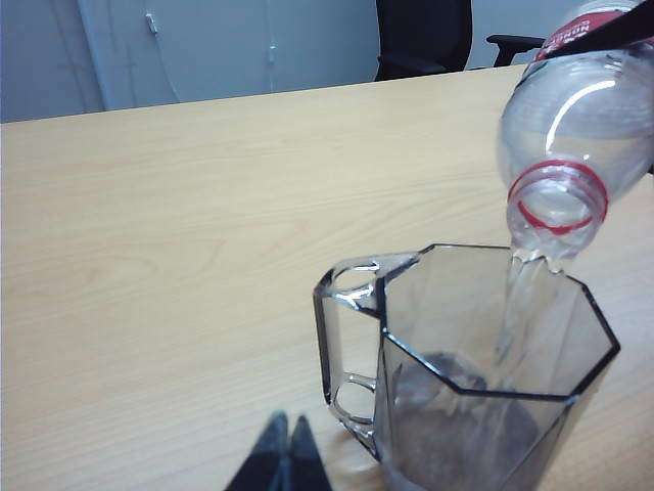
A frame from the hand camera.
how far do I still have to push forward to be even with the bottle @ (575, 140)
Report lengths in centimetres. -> 10.7cm
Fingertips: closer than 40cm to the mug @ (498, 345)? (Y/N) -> Y
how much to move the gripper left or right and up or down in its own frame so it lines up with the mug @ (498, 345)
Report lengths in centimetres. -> right: 8.3cm, down: 6.4cm
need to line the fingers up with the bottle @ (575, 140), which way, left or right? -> right
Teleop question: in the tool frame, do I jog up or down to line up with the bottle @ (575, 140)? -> up
